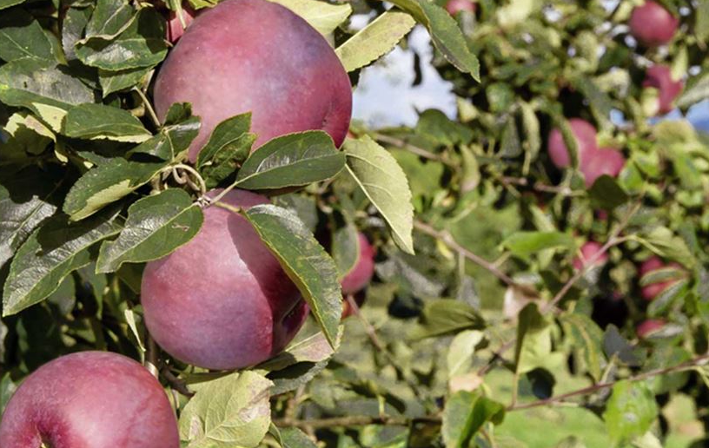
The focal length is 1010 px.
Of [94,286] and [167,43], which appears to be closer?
[167,43]

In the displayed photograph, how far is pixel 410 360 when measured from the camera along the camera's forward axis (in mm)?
2144

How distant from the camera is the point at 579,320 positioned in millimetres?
1532

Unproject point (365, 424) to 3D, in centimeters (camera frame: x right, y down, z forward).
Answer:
(2, 29, 147)

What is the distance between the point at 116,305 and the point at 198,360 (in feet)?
1.35

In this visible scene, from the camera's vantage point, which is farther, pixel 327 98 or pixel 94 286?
pixel 94 286

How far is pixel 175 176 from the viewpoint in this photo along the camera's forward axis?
2.47 feet

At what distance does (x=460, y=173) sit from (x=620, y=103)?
0.55m

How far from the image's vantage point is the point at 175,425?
0.75 meters

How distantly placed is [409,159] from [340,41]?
3525 mm

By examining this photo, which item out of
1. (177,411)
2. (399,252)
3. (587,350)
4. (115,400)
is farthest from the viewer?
(399,252)

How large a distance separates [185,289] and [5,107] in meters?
0.30

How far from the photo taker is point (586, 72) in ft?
7.15

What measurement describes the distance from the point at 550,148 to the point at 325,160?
4.52 feet

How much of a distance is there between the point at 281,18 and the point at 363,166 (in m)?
0.15

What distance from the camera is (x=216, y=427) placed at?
75 cm

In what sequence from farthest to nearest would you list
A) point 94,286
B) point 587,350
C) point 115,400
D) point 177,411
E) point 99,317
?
point 587,350, point 99,317, point 94,286, point 177,411, point 115,400

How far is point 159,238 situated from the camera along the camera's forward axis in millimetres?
683

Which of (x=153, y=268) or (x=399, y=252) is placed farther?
(x=399, y=252)

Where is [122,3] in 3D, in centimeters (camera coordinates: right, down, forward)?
(-18, -17, 77)

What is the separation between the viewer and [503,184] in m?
2.07

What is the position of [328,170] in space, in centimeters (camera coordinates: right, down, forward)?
(-2, -4, 72)

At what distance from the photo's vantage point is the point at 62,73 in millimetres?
774
